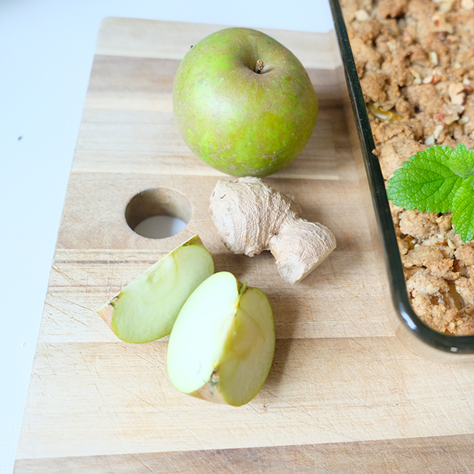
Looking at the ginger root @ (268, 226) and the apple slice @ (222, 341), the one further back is the ginger root.
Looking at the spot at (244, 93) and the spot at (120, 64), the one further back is the spot at (120, 64).
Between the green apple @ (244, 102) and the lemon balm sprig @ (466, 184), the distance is 4.8 inches.
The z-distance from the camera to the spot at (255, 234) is 13.6 inches.
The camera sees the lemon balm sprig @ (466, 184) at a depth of 13.9 inches.
